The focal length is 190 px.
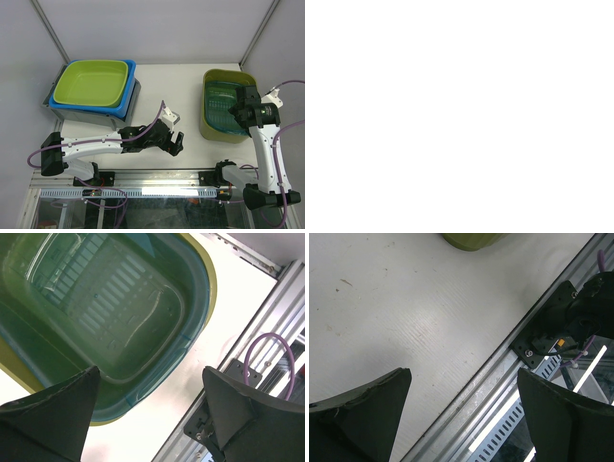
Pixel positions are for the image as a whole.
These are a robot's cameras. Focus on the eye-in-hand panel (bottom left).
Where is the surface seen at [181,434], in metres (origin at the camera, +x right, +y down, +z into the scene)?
(0.065, 0.194, 0.419)

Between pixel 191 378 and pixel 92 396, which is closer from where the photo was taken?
pixel 92 396

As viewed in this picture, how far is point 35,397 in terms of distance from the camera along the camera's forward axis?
0.277ft

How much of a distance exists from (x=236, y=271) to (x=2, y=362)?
413 mm

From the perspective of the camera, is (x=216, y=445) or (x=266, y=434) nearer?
(x=266, y=434)

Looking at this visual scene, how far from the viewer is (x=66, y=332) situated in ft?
1.25

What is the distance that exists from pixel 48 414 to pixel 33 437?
0.42 inches

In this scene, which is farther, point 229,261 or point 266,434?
point 229,261

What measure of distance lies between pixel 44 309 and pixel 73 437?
348 mm

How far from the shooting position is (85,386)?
11.9 cm

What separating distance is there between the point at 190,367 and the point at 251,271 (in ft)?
0.72

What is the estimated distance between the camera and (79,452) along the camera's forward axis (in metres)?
0.11

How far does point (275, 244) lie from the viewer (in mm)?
334

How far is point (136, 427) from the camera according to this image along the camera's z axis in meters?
0.42

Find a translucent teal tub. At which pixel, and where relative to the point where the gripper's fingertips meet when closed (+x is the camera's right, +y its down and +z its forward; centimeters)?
(109, 309), offset (-8.5, -9.6, 22.0)

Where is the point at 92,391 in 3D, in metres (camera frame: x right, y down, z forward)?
(-0.044, 0.031, 0.132)

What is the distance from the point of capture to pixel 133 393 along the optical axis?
0.714ft

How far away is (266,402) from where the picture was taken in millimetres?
78
